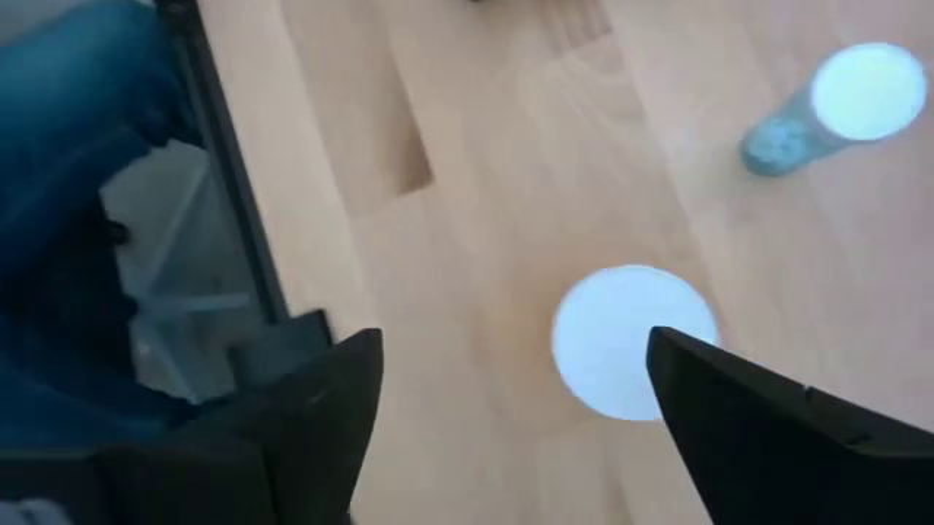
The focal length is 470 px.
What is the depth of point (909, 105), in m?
0.122
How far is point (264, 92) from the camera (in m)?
0.237
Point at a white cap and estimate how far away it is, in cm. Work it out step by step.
Location: (870, 82)
Endpoints: (868, 44), (868, 140)
Size in pixels = 140 - 44 = 96 px
Physical size ≈ 2.6 cm
Depth = focal length × physical size / size in pixels = 470 × 2.6 / 96 = 12.7 cm
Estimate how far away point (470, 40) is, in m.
0.213
